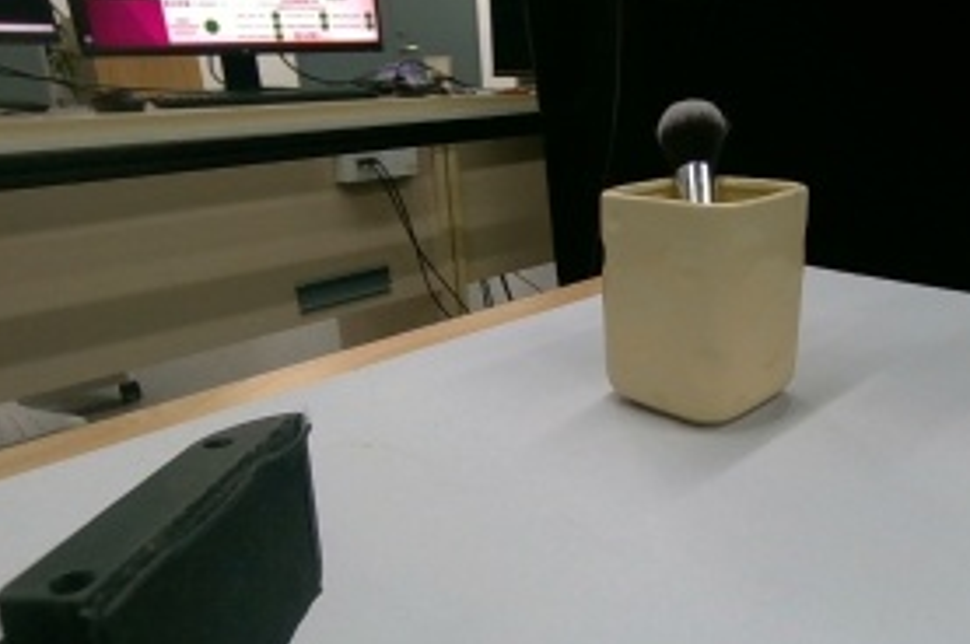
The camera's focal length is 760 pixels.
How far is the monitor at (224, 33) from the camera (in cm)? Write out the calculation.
Actual size ≈ 59.2 cm
Edges: (78, 33), (379, 33)
Size in pixels = 379 − 78 = 301 px
Depth = focal length × actual size / size in pixels = 760 × 59.2 / 301 = 149.5 cm
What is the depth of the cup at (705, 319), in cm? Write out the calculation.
Actual size ≈ 10.3 cm
Edges: (705, 204), (705, 421)
Size in pixels = 421 − 204 = 217 px
Depth = focal length × actual size / size in pixels = 760 × 10.3 / 217 = 36.1 cm
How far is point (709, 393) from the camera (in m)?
0.36
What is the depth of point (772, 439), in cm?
36.3
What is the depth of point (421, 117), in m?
1.30
